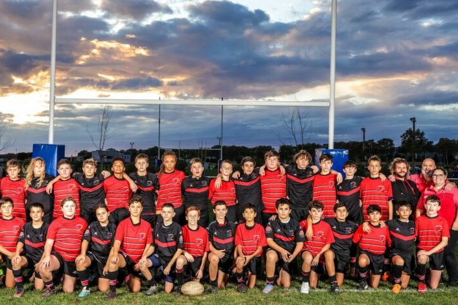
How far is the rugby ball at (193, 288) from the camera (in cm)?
494.5
